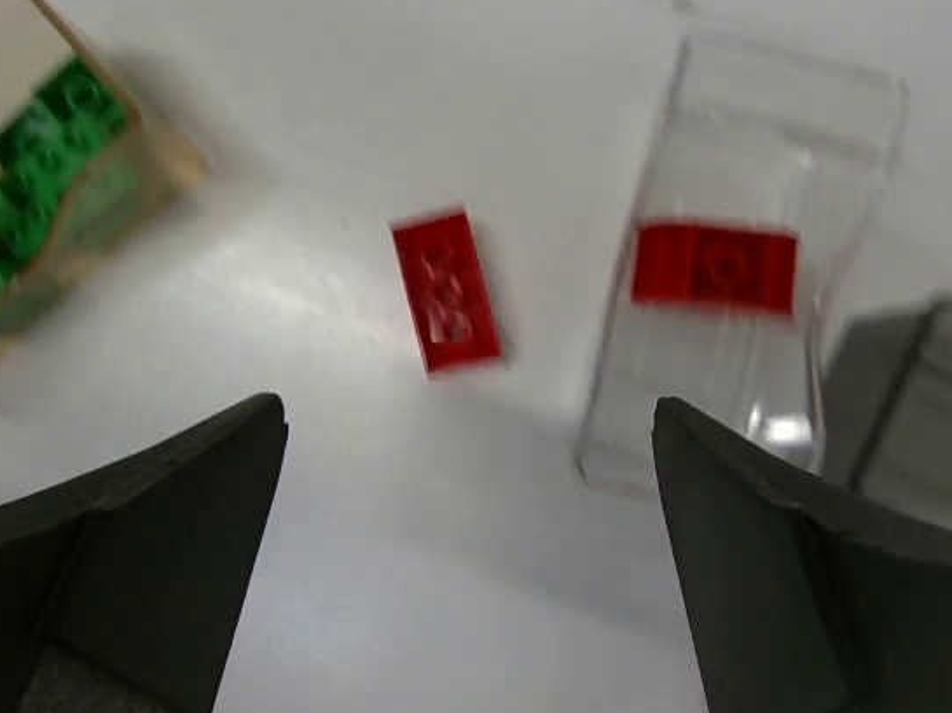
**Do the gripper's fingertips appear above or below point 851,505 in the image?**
Above

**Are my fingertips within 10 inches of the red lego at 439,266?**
Yes

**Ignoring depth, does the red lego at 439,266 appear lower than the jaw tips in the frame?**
No

